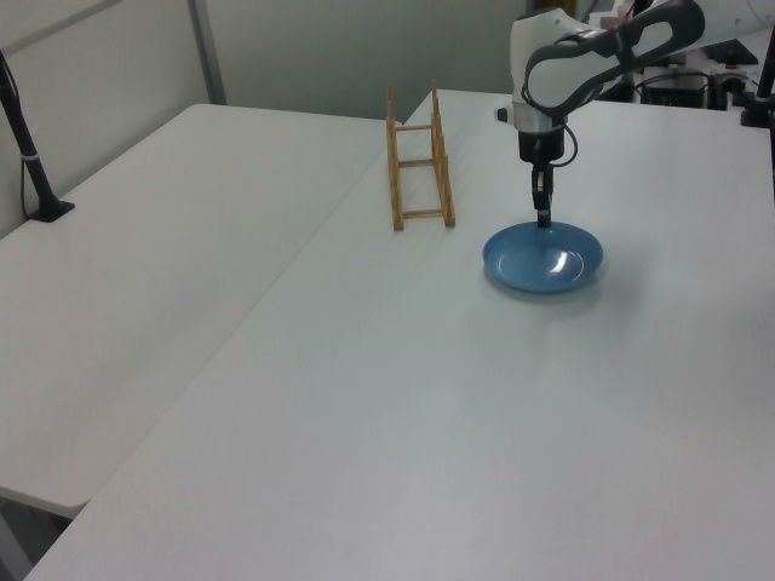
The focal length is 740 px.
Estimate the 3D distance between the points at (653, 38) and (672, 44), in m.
0.025
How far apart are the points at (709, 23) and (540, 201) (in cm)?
39.9
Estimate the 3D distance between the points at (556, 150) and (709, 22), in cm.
33.6
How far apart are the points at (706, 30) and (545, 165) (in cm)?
34.8
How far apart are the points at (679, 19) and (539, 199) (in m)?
0.384
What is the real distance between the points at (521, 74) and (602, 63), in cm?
18.7
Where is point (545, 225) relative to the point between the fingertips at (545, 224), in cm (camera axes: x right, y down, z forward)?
-0.2, 0.3, -0.9
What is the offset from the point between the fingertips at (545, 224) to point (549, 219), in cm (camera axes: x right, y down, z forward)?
0.3, -0.7, -1.6
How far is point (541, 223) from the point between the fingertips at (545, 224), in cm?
2.0
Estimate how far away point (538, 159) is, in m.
1.226
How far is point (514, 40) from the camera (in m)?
1.156
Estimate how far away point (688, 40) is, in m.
0.939
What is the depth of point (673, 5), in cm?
93.2
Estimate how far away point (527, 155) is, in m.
1.235
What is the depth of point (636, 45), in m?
0.967
